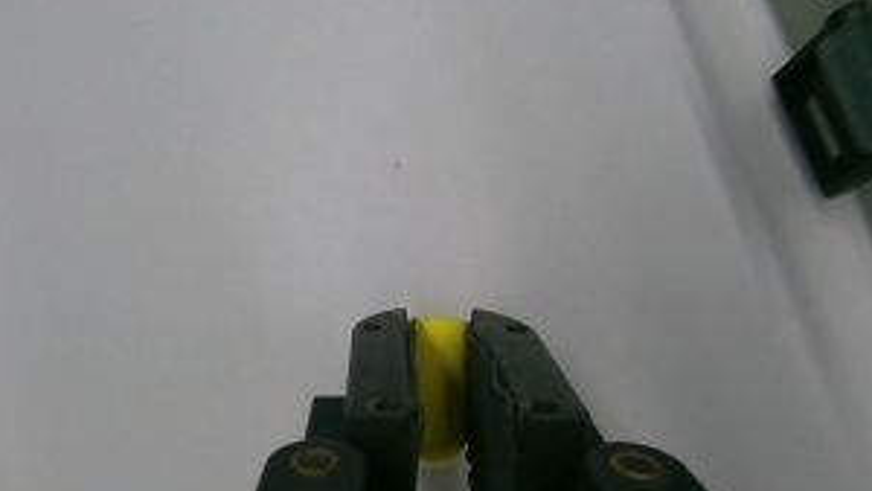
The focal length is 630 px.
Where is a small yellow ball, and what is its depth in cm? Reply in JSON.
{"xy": [437, 393], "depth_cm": 9.3}
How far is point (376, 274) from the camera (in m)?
0.13
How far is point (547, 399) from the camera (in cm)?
7.2
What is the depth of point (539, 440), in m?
0.07
